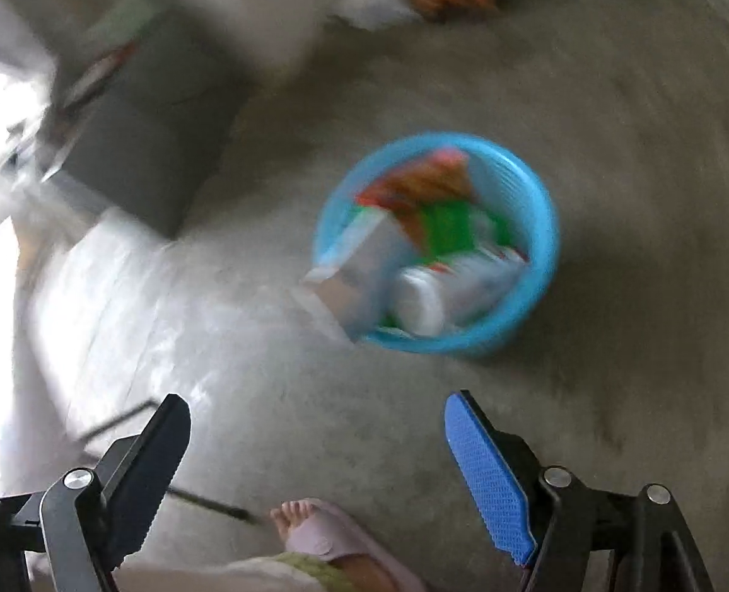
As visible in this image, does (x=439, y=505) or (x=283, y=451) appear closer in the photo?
(x=439, y=505)

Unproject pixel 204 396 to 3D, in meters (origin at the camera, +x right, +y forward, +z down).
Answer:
(-0.298, 0.668, 0.190)

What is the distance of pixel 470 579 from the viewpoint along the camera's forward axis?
381 mm

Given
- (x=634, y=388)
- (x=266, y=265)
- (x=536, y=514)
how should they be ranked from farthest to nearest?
1. (x=266, y=265)
2. (x=634, y=388)
3. (x=536, y=514)

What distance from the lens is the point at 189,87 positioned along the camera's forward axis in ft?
2.819

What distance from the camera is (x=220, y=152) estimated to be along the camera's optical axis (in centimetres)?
99.4

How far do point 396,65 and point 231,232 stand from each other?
587mm

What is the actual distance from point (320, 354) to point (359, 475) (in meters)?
0.202

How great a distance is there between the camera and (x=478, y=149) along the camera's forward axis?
41.4 centimetres

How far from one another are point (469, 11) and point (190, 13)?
76.8 centimetres

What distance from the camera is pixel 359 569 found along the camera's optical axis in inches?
15.84

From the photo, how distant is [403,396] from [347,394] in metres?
0.087

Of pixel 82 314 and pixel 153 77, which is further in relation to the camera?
pixel 82 314

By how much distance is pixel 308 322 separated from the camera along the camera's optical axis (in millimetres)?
642

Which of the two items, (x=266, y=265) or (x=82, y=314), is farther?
(x=82, y=314)

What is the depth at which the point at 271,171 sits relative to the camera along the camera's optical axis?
864 millimetres

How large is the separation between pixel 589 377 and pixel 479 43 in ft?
2.574

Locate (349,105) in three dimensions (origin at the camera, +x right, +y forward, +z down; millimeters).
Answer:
(-26, 849, -456)

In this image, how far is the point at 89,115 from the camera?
633mm

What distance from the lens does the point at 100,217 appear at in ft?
2.402

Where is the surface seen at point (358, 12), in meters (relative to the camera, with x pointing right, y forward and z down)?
(0.009, 0.908, -0.825)

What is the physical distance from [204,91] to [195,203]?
12.99 inches

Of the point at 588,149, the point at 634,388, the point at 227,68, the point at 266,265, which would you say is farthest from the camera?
the point at 227,68
